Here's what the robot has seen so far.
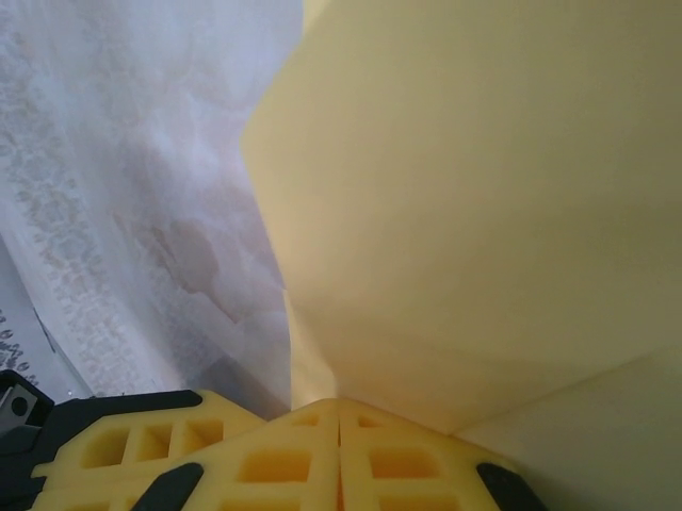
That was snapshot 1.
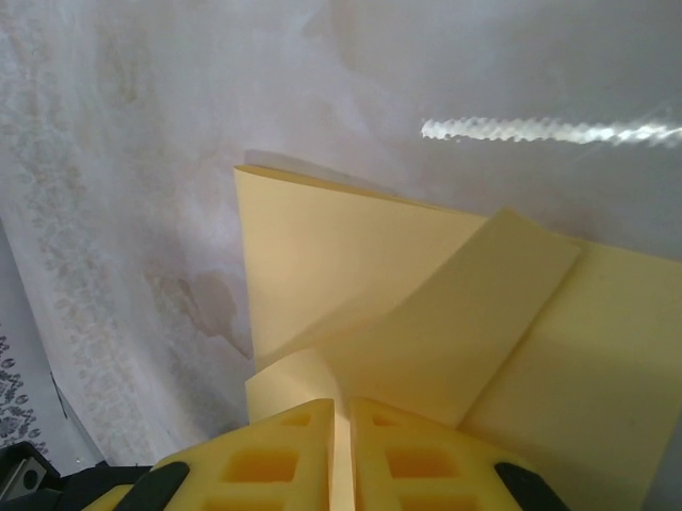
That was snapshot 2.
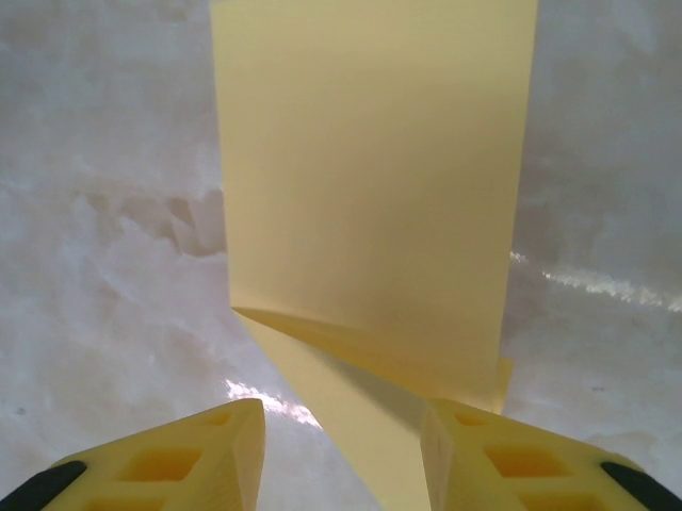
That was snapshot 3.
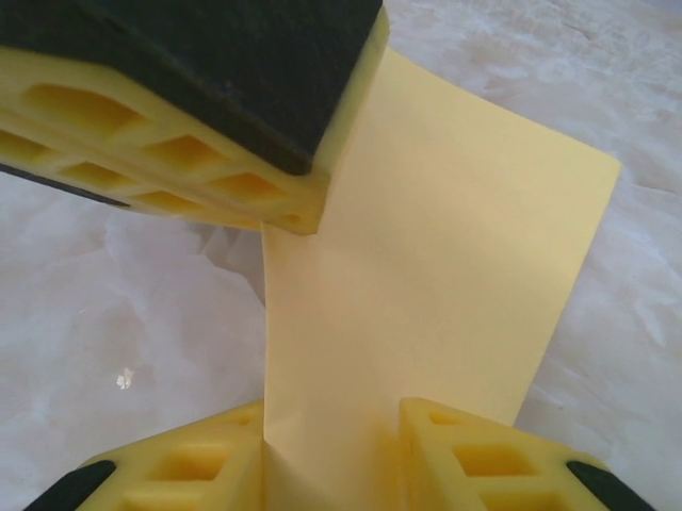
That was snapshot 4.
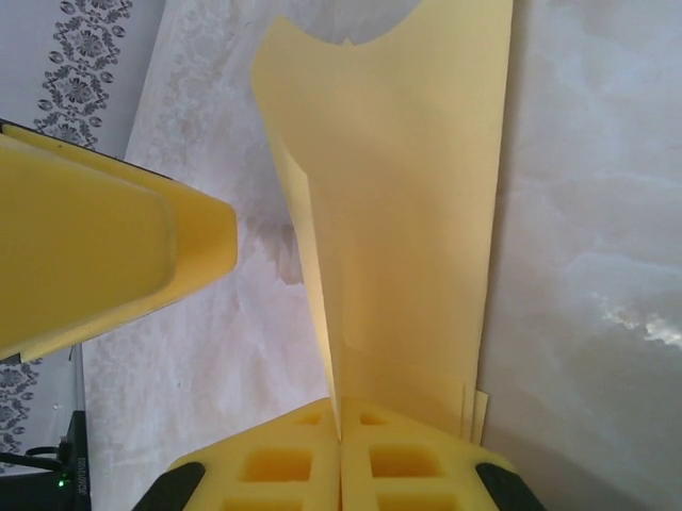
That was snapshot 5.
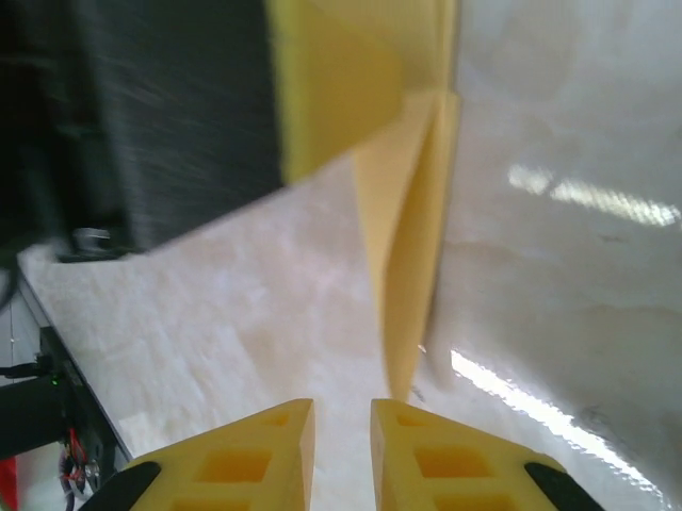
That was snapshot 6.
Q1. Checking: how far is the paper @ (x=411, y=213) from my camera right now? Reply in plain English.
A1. I'd say 12.5 centimeters.

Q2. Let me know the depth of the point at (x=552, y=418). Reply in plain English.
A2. I'd estimate 10.2 centimeters.

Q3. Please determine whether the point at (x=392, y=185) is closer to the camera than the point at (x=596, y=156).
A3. No.

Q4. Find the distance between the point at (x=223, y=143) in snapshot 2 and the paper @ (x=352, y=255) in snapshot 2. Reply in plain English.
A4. It comes to 5.1 centimeters.

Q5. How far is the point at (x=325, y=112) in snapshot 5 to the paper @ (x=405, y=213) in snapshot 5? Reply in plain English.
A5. It's about 5.5 centimeters.

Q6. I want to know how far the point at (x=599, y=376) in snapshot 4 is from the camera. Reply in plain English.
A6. It's roughly 13.8 centimeters from the lens.

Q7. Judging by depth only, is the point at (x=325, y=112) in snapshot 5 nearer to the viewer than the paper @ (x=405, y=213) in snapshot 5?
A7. No.

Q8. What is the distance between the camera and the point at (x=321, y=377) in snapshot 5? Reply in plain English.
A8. Approximately 12.5 centimeters.

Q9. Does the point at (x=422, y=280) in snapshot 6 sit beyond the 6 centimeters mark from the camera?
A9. Yes.

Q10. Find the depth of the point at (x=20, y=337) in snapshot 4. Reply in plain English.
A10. Maybe 12.1 centimeters.

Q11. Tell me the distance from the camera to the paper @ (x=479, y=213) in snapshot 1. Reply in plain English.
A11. Close to 5.4 centimeters.

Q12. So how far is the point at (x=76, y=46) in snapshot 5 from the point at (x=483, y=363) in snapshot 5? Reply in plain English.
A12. That's roughly 60.2 centimeters.

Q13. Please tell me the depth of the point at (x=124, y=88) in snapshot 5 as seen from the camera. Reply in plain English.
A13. Looks like 52.6 centimeters.

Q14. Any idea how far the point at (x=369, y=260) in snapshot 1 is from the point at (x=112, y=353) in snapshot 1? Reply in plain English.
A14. About 25.9 centimeters, straight-line.

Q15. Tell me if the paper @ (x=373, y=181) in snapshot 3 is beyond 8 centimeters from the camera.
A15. Yes.

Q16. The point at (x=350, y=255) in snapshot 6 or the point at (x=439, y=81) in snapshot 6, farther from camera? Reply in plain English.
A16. The more distant is the point at (x=350, y=255) in snapshot 6.

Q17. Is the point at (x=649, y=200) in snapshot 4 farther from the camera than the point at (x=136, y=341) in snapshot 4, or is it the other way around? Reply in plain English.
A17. The more distant is the point at (x=649, y=200) in snapshot 4.

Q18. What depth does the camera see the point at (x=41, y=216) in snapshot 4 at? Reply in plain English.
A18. Depth: 14.8 centimeters.

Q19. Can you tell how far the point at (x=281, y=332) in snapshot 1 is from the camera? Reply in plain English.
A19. It's 10.1 centimeters away.

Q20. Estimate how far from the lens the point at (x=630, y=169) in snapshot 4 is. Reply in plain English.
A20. It's 21.5 centimeters away.

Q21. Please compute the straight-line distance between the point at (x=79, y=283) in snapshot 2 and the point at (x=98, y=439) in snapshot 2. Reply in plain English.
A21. Around 21.4 centimeters.

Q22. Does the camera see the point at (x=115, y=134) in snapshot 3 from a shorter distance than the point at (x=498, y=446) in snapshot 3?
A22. No.

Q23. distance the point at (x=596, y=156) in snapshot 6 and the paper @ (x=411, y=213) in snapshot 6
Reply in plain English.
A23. 5.0 centimeters or so.

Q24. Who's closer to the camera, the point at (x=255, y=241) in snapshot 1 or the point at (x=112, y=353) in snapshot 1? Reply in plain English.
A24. It looks like the point at (x=255, y=241) in snapshot 1 is nearer.

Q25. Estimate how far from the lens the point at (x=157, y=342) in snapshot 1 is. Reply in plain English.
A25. Roughly 18.2 centimeters.

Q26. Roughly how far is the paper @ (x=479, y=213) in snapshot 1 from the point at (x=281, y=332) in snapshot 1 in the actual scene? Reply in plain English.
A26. My estimate is 6.2 centimeters.

